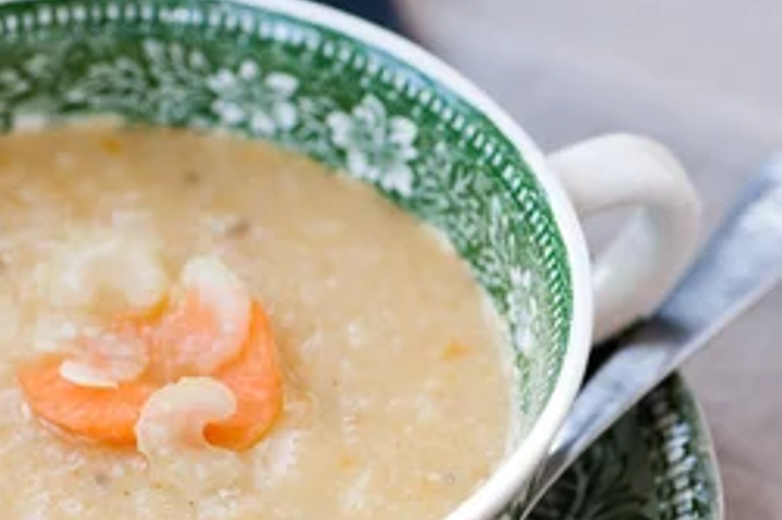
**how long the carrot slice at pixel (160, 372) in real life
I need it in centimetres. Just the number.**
3.2

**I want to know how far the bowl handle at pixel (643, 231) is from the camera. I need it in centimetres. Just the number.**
50.9

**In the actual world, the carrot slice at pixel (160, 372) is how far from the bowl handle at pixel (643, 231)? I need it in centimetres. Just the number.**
7.1

